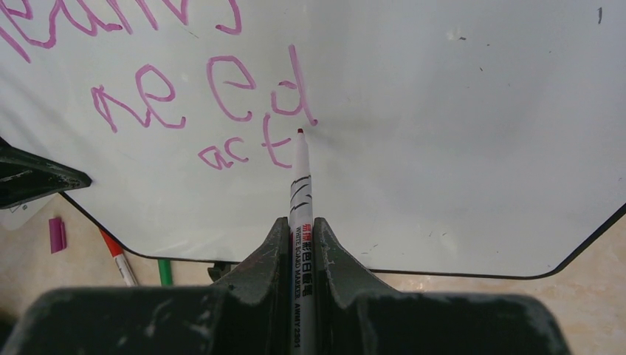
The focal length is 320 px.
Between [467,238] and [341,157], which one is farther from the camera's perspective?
[467,238]

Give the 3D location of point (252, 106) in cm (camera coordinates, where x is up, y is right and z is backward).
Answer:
(3.9, -3.2, -17.1)

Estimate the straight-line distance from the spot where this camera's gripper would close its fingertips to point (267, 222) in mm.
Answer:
120

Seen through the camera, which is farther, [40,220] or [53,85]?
[40,220]

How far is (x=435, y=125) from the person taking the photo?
0.546ft

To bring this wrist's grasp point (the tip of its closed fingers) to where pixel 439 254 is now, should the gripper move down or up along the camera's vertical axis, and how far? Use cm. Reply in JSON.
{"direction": "down", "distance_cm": 4.4}

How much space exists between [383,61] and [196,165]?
0.456 feet

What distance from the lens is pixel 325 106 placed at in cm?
16.5

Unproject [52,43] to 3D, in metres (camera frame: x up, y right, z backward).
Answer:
(0.067, -0.128, -0.154)

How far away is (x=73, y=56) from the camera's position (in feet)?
0.52

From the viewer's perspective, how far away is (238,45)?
0.473ft

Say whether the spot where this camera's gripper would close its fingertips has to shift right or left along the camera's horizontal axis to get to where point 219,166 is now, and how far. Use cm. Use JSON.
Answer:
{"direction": "left", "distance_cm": 5.8}

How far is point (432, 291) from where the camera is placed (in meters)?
0.32

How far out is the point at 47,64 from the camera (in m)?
0.17

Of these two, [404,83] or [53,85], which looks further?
[53,85]

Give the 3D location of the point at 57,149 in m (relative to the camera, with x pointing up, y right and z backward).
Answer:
(0.021, -0.179, -0.220)

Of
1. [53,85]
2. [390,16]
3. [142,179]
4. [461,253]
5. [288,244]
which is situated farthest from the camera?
[461,253]

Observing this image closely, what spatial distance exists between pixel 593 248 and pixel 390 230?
20.9cm

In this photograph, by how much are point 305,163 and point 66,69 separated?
136 millimetres

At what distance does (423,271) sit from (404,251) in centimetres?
4.5

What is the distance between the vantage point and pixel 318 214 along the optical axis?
24.5 cm

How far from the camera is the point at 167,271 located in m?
0.36

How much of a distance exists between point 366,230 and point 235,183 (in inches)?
4.28

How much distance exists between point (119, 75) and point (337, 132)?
0.388ft

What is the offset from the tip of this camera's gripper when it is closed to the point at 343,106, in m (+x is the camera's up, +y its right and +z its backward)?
(0.058, 0.020, -0.015)

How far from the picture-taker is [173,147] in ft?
0.67

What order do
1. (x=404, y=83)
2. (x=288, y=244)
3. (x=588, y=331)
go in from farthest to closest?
(x=588, y=331), (x=404, y=83), (x=288, y=244)
